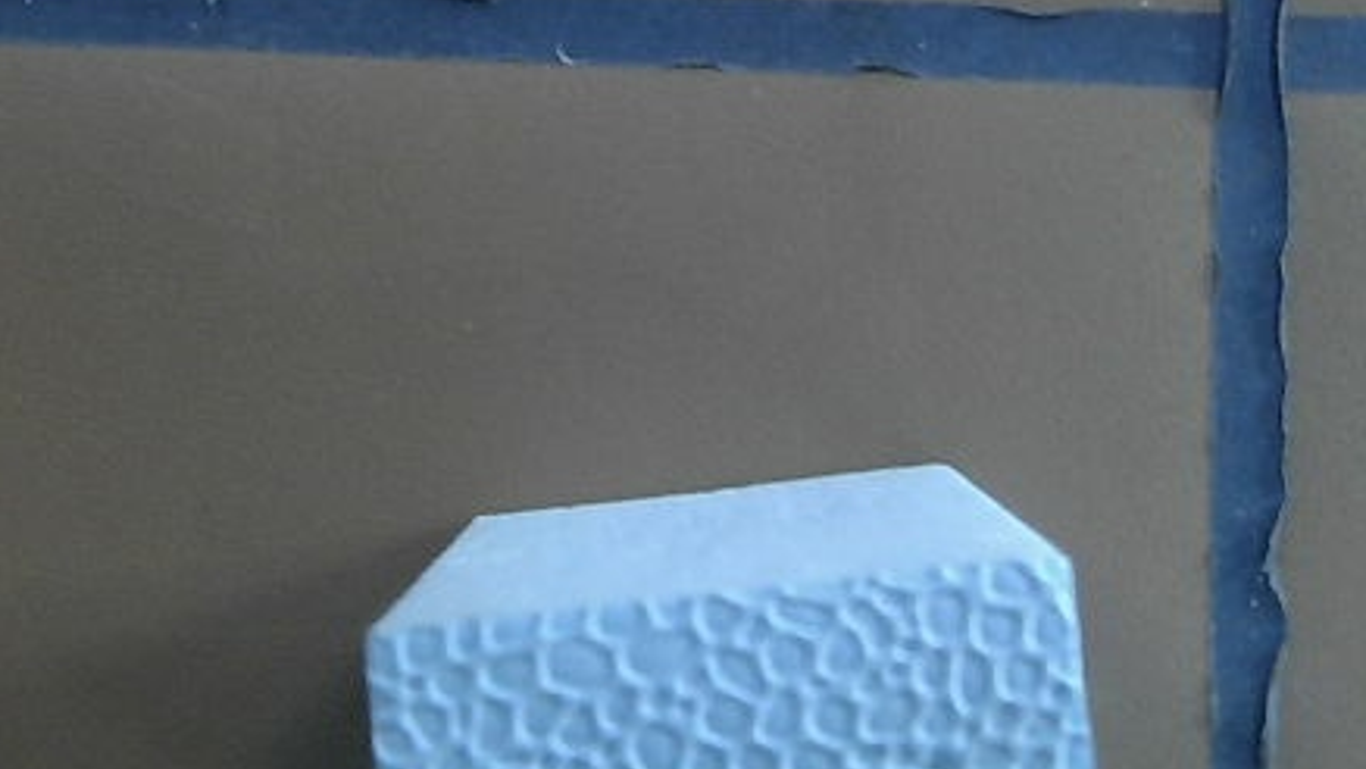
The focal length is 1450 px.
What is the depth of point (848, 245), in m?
0.18
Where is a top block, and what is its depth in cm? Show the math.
Location: (792, 698)
Opposite edges: (373, 692), (1083, 692)
Size in pixels = 1083 - 373 = 710 px
Real size ≈ 5.8 cm
Depth = focal length × real size / size in pixels = 1450 × 5.8 / 710 = 11.8 cm
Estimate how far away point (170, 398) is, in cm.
18.4
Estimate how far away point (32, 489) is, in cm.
18.3
